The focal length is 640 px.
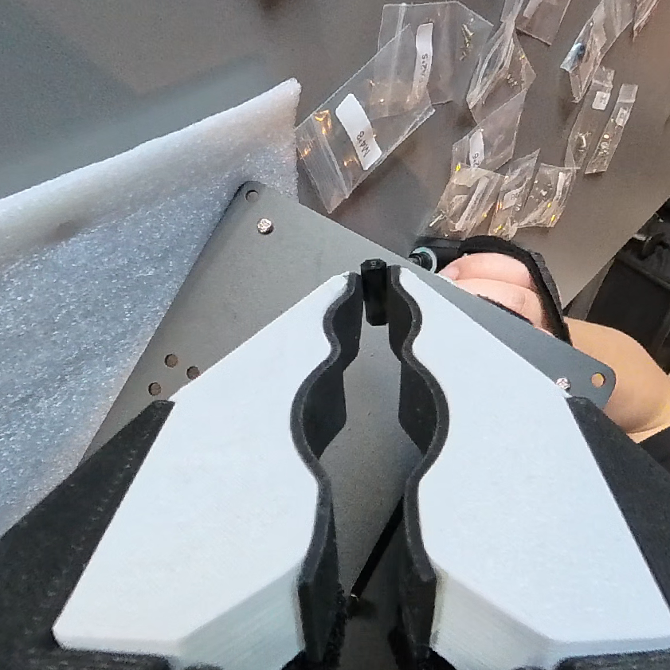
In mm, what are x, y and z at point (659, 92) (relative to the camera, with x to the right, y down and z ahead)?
(255, -191, 485)

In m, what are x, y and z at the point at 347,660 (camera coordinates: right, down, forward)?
(0.005, 0.093, 0.183)

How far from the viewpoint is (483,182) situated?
33.2 cm

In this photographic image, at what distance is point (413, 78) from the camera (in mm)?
246

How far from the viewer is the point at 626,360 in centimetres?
46.6

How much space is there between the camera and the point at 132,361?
8.09 inches

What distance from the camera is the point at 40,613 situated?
6.9 cm

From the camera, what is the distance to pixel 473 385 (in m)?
0.10

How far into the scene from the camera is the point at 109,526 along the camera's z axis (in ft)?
0.26

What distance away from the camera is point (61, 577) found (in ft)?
0.24

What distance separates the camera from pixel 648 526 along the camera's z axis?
0.07m

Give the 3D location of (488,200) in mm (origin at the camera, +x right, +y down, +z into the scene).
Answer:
(85, -74, 345)
